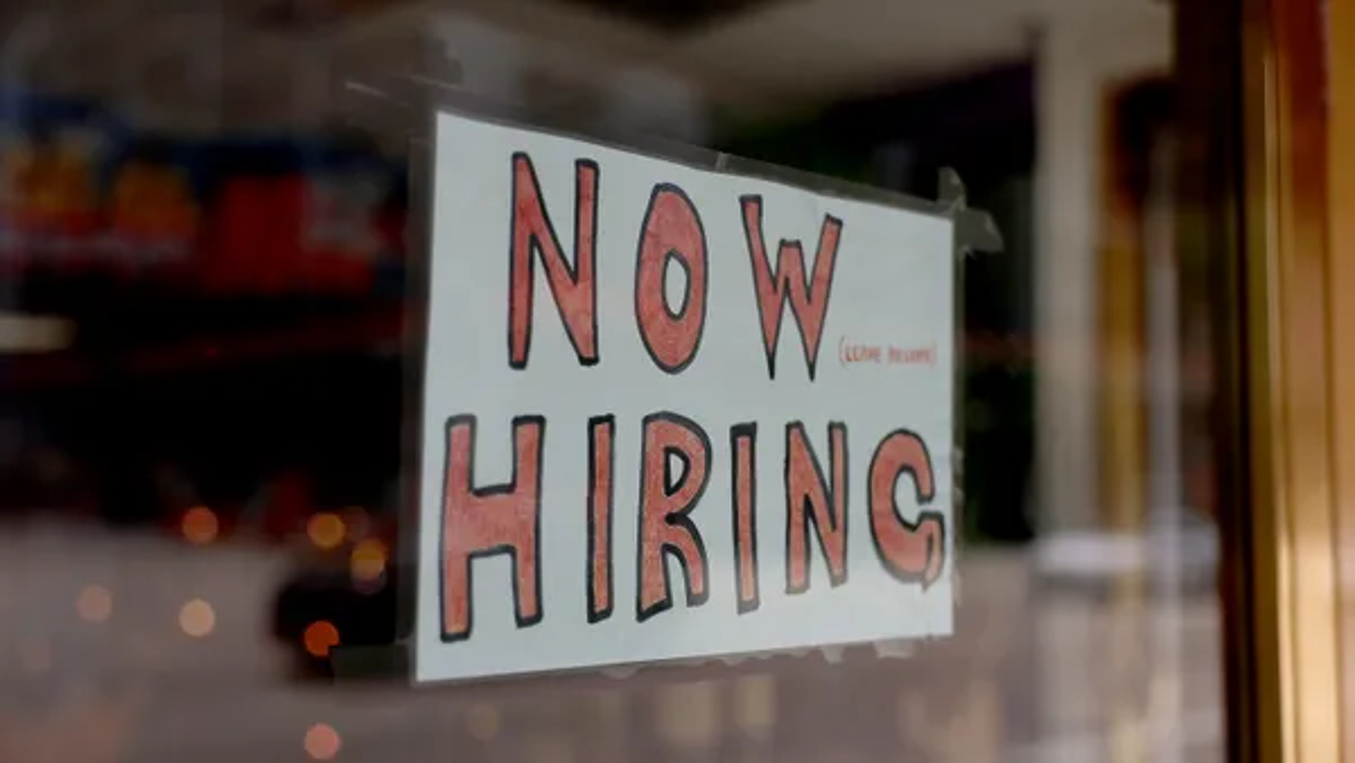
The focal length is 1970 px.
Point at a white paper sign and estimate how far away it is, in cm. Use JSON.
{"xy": [674, 414], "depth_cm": 87.4}
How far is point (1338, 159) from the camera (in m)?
1.194
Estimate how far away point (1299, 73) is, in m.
1.168
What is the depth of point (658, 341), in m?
0.872
